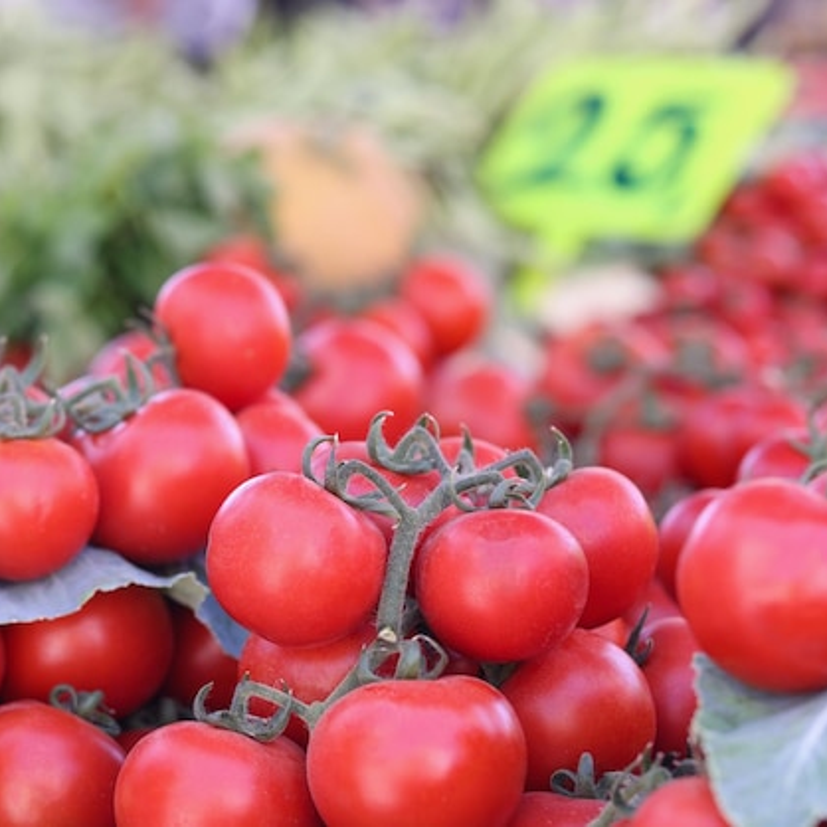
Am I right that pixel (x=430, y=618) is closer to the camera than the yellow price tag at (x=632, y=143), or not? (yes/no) yes
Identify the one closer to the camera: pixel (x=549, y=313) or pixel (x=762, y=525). pixel (x=762, y=525)
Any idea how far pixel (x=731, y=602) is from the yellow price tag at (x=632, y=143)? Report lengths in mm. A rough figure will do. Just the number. 791
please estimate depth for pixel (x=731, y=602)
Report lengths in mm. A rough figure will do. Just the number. 443
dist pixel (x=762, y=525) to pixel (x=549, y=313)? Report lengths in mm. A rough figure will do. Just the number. 798
